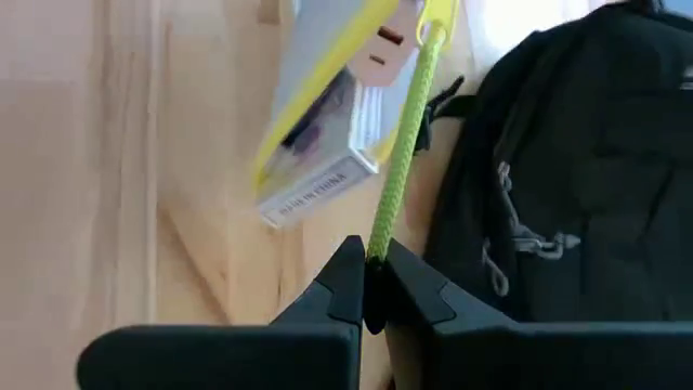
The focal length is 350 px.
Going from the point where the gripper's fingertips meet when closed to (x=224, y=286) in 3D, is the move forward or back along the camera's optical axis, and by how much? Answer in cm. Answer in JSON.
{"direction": "forward", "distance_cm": 13.6}

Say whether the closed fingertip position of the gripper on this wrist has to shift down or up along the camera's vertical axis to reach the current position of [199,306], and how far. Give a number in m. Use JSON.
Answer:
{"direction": "down", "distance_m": 0.056}

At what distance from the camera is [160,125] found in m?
0.26

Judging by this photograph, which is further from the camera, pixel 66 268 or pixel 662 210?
pixel 662 210

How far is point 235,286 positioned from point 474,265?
0.17 m

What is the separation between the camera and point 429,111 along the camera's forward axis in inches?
12.01

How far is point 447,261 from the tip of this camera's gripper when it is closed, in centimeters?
15.9

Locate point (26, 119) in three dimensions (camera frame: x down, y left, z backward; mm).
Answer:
(-51, 213, -233)

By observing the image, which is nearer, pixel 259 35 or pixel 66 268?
pixel 66 268

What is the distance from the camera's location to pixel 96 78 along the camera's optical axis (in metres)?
0.25

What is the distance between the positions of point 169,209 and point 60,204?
66mm

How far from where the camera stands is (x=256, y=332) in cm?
3.5

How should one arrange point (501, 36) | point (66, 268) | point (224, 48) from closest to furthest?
point (66, 268) < point (224, 48) < point (501, 36)

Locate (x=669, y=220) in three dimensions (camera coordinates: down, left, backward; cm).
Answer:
(2.0, -27.2, -29.3)

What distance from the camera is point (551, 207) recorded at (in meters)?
0.27

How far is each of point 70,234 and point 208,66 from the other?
15.2cm

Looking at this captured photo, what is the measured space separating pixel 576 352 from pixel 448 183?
0.830 ft

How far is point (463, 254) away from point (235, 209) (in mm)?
168

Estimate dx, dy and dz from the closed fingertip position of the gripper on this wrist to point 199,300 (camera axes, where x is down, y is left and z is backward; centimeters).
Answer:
(5.2, 11.0, -13.0)

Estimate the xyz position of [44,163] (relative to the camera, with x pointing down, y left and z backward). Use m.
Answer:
(-0.022, 0.199, -0.231)

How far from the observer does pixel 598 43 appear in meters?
0.26

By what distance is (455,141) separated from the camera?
12.40 inches

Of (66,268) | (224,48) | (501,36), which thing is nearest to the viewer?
(66,268)

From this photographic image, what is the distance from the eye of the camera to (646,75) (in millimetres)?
257

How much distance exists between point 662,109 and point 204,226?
0.35 metres

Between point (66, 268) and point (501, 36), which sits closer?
point (66, 268)

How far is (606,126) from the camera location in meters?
0.27
